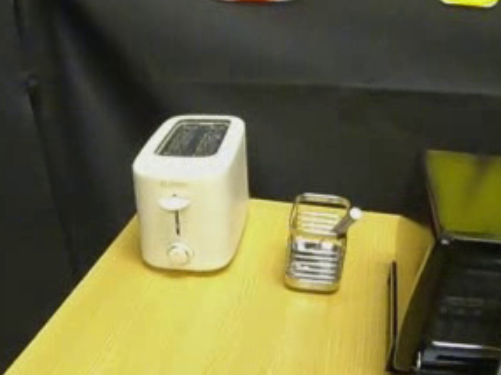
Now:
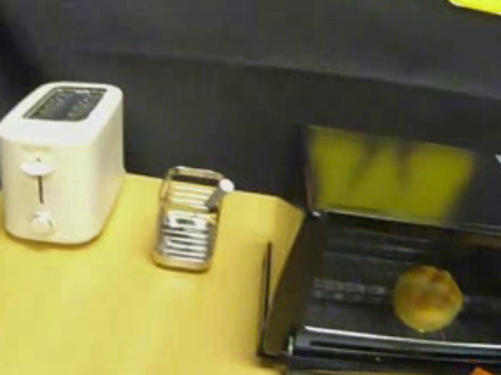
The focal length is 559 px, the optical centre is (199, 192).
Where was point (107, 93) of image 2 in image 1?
[231, 124]
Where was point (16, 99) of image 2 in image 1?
[144, 134]
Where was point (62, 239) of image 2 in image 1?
[197, 267]
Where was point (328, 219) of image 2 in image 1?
[448, 241]
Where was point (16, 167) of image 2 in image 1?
[154, 202]
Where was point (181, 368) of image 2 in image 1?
out of view
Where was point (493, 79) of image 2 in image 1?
out of view
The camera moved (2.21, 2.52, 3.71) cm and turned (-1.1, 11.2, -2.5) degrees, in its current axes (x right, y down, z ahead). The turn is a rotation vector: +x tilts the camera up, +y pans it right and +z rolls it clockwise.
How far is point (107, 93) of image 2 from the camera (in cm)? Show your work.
In image 1: (231, 124)
Lens distortion: too large to triangulate
Depth by eye ≈ 73.7 cm
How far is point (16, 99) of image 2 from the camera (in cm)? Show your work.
In image 1: (144, 134)
Lens distortion: too large to triangulate
Depth by eye ≈ 89.5 cm
